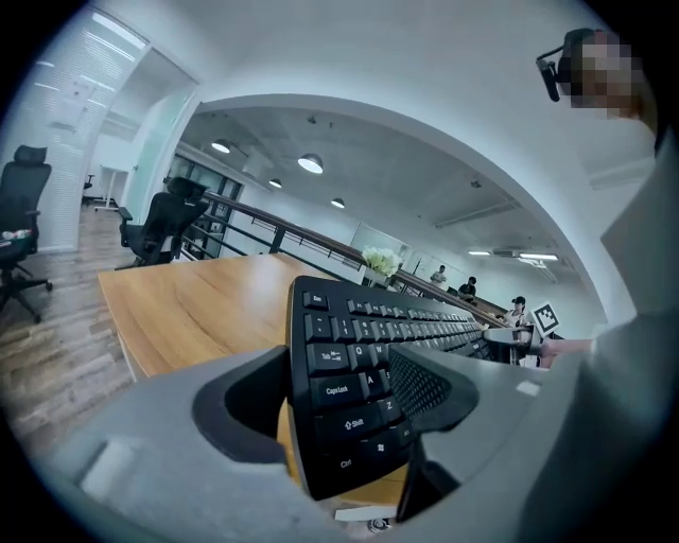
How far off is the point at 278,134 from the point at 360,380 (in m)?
5.118

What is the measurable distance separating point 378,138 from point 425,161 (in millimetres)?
1100

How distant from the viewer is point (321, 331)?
0.100 metres

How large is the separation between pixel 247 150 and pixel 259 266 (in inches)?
204.04

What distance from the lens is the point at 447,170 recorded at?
2.632 meters

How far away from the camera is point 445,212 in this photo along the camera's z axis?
4247mm

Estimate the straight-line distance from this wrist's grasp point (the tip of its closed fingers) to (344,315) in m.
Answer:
0.021

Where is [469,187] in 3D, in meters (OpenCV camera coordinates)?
(2.880, -1.811, 2.703)

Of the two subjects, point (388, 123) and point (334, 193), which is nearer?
point (388, 123)

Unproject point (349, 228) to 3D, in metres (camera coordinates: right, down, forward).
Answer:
(0.423, -1.567, 6.011)

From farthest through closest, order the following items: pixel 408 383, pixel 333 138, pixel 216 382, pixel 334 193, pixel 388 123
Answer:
pixel 334 193, pixel 333 138, pixel 388 123, pixel 408 383, pixel 216 382

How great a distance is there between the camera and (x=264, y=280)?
23.21 inches

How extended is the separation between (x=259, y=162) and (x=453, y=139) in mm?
5454

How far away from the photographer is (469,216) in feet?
11.889

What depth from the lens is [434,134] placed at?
93.8 cm

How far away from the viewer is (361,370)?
98 mm

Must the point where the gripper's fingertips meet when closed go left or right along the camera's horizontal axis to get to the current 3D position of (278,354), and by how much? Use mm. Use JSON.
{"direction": "left", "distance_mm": 42}

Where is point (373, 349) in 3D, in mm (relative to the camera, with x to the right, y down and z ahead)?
(25, 58, 106)

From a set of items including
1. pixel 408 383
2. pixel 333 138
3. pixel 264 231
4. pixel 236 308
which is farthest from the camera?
pixel 264 231

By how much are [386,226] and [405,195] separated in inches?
57.90

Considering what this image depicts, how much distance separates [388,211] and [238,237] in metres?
5.900

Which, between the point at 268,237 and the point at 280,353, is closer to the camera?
the point at 280,353

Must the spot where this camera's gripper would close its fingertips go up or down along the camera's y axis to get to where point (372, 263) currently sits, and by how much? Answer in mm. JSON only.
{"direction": "up", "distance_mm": 74}

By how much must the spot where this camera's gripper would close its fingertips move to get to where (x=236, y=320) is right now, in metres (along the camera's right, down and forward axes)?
(-0.246, 0.067, 0.215)

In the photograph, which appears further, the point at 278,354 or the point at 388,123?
the point at 388,123

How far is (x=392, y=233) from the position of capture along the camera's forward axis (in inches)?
221.14

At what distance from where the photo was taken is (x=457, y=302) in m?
1.068
